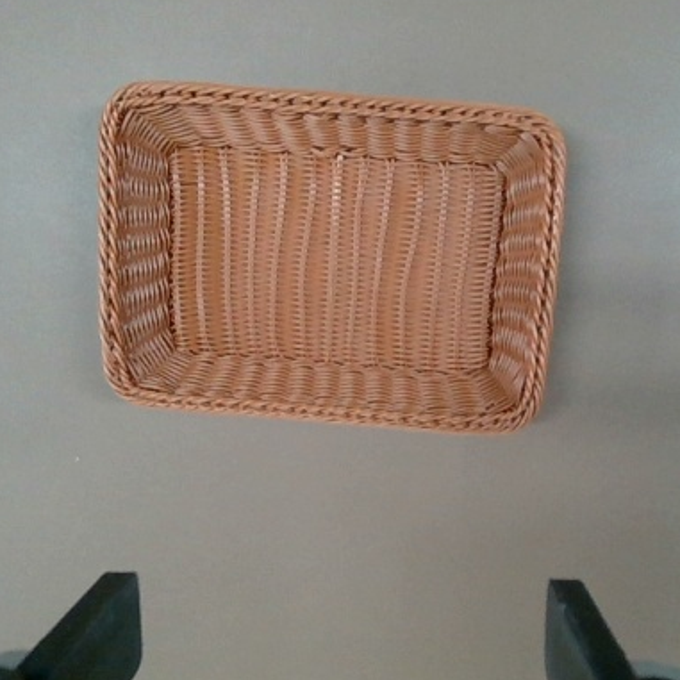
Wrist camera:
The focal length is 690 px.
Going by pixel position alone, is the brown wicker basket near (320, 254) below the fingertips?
No.

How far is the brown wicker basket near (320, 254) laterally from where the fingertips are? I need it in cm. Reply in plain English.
Approximately 4.7 cm left.

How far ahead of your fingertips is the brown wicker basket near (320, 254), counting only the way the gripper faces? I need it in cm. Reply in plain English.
I'd say 42.5 cm.

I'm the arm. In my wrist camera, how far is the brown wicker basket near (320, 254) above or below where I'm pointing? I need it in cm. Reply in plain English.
11.0 cm up relative to the gripper axis.

